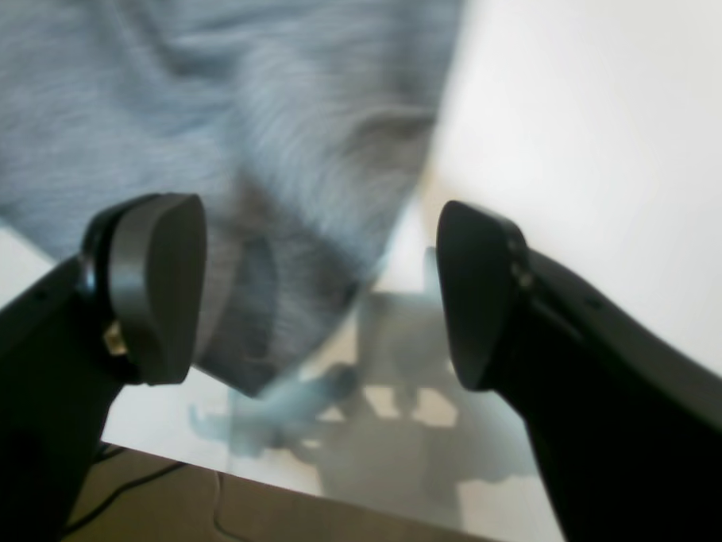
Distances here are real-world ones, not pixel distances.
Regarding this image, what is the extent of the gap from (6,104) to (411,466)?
0.262 metres

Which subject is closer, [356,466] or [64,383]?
[64,383]

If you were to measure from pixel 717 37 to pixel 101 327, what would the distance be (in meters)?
0.218

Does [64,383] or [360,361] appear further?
[360,361]

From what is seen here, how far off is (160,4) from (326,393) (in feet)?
0.625

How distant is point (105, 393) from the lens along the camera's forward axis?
7.8 cm

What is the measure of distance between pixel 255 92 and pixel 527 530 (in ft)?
0.767

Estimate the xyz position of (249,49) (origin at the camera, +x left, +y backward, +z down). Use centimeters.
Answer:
(4.7, -17.9, -9.3)

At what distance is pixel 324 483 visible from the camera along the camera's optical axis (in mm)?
218

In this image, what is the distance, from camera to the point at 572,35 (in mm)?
170

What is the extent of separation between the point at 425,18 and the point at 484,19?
0.022 meters

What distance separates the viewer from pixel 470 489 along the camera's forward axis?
8.35 inches

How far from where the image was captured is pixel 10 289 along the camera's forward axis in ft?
0.700

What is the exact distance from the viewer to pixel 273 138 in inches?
7.07

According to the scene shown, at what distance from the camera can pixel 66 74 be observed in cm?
18.9

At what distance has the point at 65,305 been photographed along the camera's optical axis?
6.7 centimetres

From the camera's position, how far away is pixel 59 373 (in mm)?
65

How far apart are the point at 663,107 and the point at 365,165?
0.112 metres

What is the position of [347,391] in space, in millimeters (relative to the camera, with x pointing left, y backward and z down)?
(7, -208, 57)

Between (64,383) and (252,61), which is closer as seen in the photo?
(64,383)

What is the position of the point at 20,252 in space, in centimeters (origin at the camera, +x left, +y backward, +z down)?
(17.7, -20.9, -1.0)
